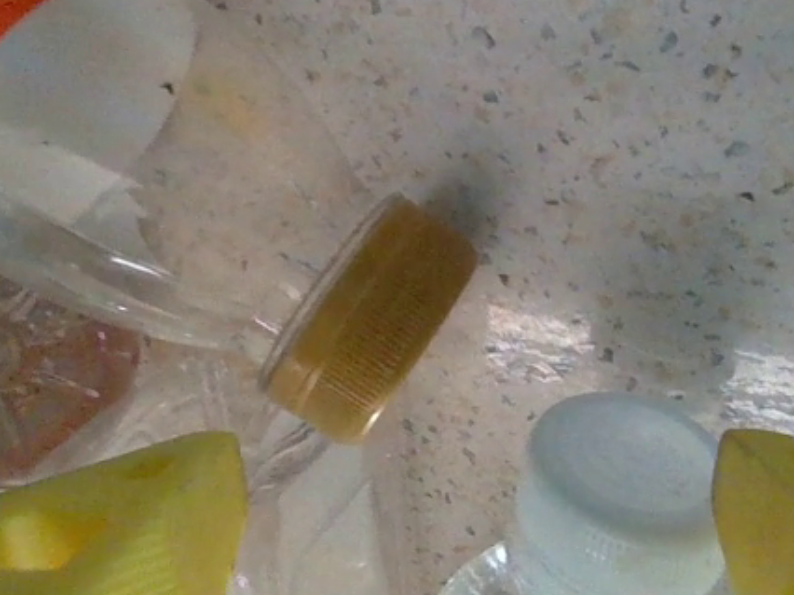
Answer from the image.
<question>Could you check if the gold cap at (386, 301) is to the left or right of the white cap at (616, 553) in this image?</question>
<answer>left</answer>
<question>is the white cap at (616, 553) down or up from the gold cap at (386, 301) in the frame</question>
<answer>down</answer>
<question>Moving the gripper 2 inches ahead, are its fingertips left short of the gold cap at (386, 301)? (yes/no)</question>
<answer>no</answer>
